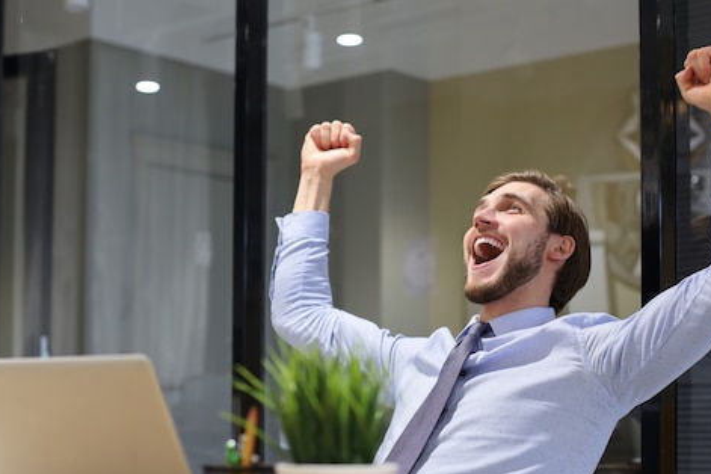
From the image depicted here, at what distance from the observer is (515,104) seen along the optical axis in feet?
11.2

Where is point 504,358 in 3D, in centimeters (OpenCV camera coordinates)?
(29, 24, 274)

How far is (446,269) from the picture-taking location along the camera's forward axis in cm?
350

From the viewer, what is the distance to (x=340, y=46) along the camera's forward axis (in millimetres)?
3825

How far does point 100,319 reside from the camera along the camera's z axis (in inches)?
176

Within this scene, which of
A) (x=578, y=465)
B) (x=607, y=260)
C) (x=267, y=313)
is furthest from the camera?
(x=267, y=313)

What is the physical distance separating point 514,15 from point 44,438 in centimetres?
201

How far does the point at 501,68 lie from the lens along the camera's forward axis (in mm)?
3448

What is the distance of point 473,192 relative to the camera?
346 centimetres

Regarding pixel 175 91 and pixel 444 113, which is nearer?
pixel 444 113

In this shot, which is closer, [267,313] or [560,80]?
[560,80]

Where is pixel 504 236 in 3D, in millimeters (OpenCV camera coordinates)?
(312, -2, 2946)

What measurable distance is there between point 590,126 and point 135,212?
66.6 inches

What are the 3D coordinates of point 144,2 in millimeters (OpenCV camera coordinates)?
(-666, -740, 4468)

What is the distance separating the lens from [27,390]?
1.74 m

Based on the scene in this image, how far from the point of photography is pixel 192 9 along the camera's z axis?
430 centimetres

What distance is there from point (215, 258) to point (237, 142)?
38 cm

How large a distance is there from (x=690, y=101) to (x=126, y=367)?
4.54ft

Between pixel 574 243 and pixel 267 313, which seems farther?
pixel 267 313

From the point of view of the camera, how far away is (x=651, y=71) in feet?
10.3

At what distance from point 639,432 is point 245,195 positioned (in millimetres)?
1377

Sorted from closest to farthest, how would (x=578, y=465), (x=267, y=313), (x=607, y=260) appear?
1. (x=578, y=465)
2. (x=607, y=260)
3. (x=267, y=313)

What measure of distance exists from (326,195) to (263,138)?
0.86m
